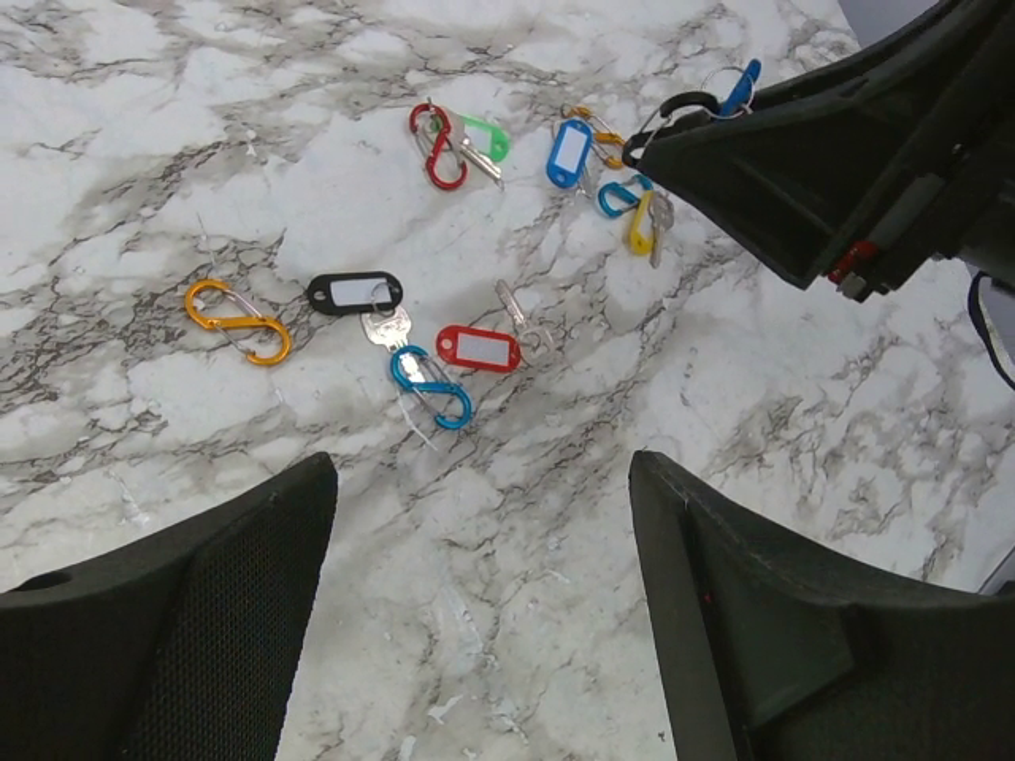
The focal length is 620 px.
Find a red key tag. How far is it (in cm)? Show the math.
Location: (467, 347)
Edge pixels: (436, 342), (520, 356)
Size in pixels = √((520 - 436)² + (356 - 342)²) = 85 px
True size ≈ 4.8 cm
Distance from the camera = focal length · true size / size in pixels = 620 · 4.8 / 85 = 35.0 cm
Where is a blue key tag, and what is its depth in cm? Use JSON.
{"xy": [573, 143], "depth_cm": 39.8}
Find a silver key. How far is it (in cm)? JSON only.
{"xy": [660, 206], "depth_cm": 42.3}
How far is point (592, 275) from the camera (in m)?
0.390
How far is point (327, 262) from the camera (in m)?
0.317
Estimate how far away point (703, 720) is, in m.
0.096
